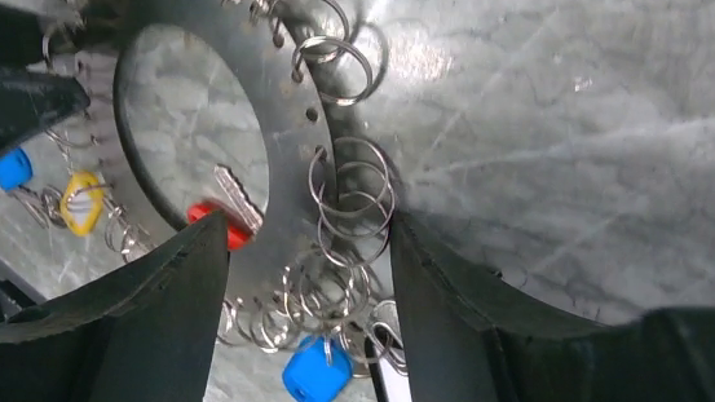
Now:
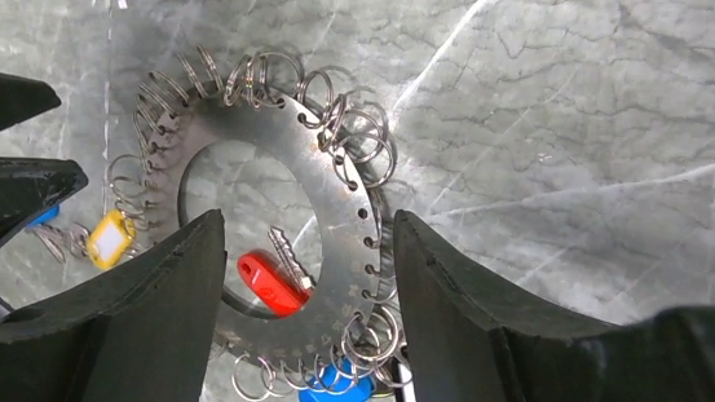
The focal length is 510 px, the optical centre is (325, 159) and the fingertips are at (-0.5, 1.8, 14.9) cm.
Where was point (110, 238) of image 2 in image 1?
[82, 203]
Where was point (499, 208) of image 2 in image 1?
[516, 161]
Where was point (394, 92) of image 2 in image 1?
[365, 2]
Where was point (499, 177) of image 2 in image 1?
[515, 116]
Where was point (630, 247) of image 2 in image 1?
out of view
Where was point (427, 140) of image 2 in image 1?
[412, 67]
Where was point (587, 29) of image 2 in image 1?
out of view
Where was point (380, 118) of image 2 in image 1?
[347, 42]
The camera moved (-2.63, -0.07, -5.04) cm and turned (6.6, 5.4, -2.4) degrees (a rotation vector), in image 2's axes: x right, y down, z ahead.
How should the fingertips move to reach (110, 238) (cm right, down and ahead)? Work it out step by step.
Same point in image 1: (82, 203)
Lens distortion: small
Corrected for the turn = (82, 203) rotated by (-6.6, -5.4, 2.4) degrees = (12, 255)
Disparity in x = 12 − 110 = -98 px
Pixels from centre = 12 − 325 = -313 px
Depth = (focal length × move right − pixels from centre × move ahead) / disparity = (510 × (-2.63) − (-313) × (-5.04)) / (-98) = (-1341.3 − 1577.52) / (-98) = -2918.82 / (-98) = 29.8 cm
Right of the camera = (x − centre x) × depth / focal length = (110 − 325) × 29.8 / 510 = -12.6 cm
Down from the camera = (y − centre y) × depth / focal length = (238 − 159) × 29.8 / 510 = 4.6 cm
Offset = (right, down, depth) − fingertips = (-12.6, 4.6, 29.8) − (-0.5, 1.8, 14.9) = (-12.1, 2.8, 14.9) cm
If I closed now, would that point be between the fingertips? no
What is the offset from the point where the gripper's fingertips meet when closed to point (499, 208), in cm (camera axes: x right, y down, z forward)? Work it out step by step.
Same point in image 1: (516, 161)
Lens distortion: small
Corrected for the turn = (516, 161) rotated by (-6.6, -5.4, 2.4) degrees = (463, 226)
Disparity in x = 463 − 499 = -36 px
Pixels from centre = 463 − 325 = 138 px
Depth = (focal length × move right − pixels from centre × move ahead) / disparity = (510 × (-2.63) − 138 × (-5.04)) / (-36) = (-1341.3 − (-695.52)) / (-36) = -645.78 / (-36) = 17.9 cm
Right of the camera = (x − centre x) × depth / focal length = (499 − 325) × 17.9 / 510 = 6.1 cm
Down from the camera = (y − centre y) × depth / focal length = (208 − 159) × 17.9 / 510 = 1.7 cm
Offset = (right, down, depth) − fingertips = (6.1, 1.7, 17.9) − (-0.5, 1.8, 14.9) = (6.6, -0.1, 3.0) cm
If I closed now, would that point be between the fingertips? no
